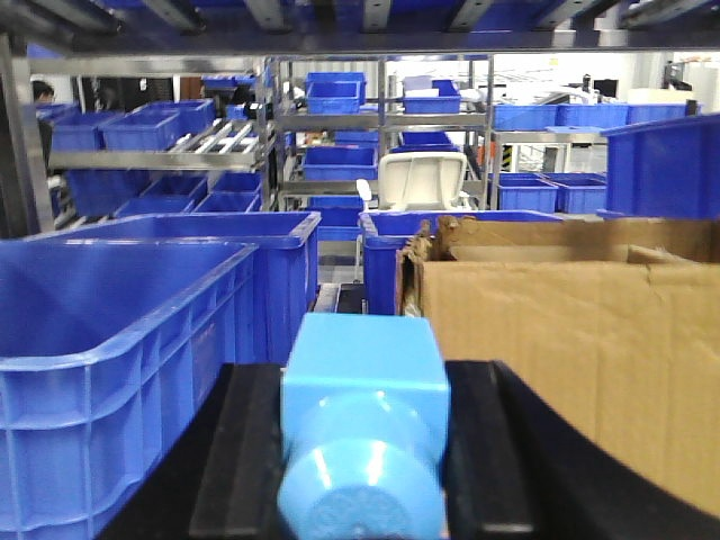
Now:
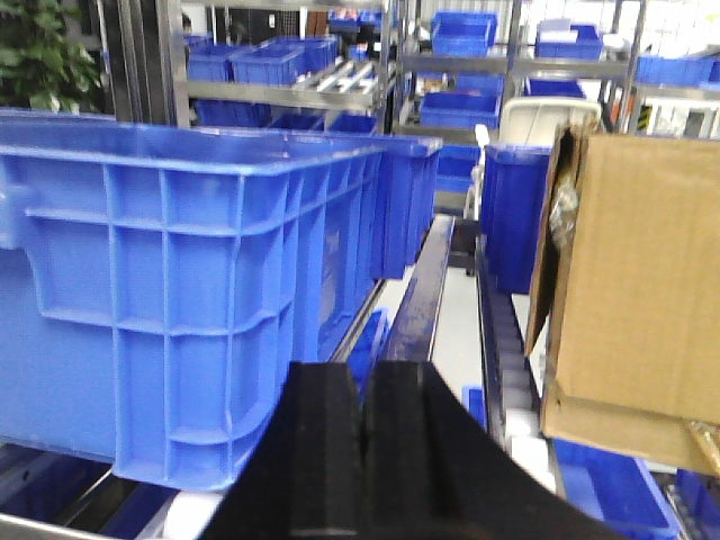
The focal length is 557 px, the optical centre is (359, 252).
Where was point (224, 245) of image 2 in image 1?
[74, 432]
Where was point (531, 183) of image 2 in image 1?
hidden
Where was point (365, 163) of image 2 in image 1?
[235, 272]
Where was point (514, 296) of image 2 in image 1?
hidden
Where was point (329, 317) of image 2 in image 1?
hidden
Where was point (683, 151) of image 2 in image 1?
[501, 272]
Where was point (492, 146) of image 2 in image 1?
[361, 228]
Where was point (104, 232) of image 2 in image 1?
out of view
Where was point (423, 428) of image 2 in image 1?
on the gripper
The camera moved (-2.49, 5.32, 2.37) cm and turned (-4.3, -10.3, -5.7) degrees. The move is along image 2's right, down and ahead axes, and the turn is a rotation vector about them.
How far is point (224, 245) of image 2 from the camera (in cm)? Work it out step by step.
Same point in image 1: (74, 432)
Lens distortion: small
Corrected for the turn = (74, 432) rotated by (4.3, 10.3, 5.7) degrees = (182, 354)
Shift in y = 354 - 245 = 109 px
Pixels from centre = 354 - 252 = 102 px
Depth = (focal length * move down - pixels from centre * move ahead) / shift = (557 * 5.32 - 102 * 2.37) / 109 = (2963.24 - 241.74) / 109 = 2721.5 / 109 = 25.0 cm
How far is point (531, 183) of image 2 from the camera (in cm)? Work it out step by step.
Same point in image 1: hidden, so can't triangulate
Depth ~ 61.5 cm
